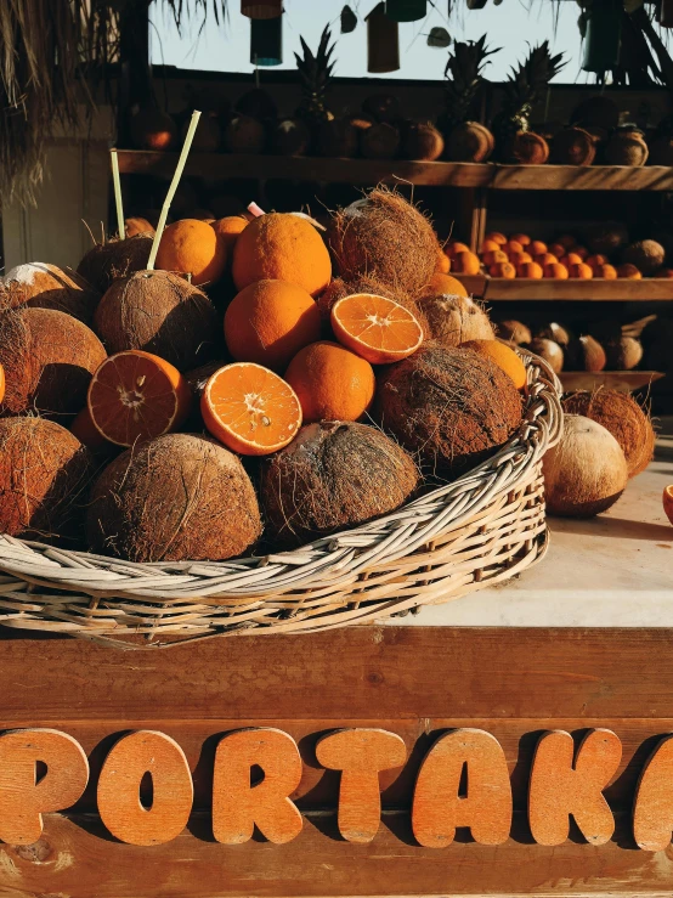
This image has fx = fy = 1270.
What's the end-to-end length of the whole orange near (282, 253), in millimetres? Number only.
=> 84
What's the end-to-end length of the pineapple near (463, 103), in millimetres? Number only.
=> 228
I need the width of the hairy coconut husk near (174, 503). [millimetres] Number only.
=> 121
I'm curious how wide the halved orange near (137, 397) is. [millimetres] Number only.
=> 84
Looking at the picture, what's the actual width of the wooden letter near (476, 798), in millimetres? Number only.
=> 92
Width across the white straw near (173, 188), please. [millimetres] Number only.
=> 6
